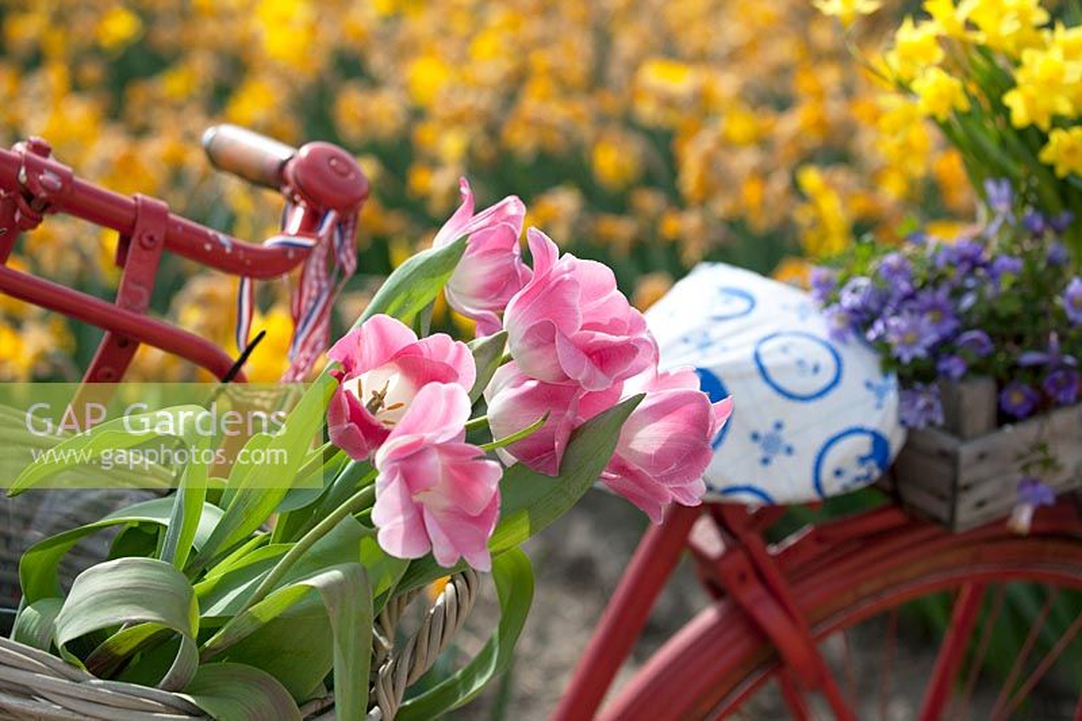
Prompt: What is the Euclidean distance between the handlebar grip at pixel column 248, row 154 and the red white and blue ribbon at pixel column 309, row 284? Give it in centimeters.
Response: Roughly 10.7 cm

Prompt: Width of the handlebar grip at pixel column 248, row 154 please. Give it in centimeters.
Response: Roughly 3.1 cm

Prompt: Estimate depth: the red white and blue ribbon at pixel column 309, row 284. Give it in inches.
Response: Roughly 51.0 in

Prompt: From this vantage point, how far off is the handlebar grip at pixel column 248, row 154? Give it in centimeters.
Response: Roughly 133.9 cm

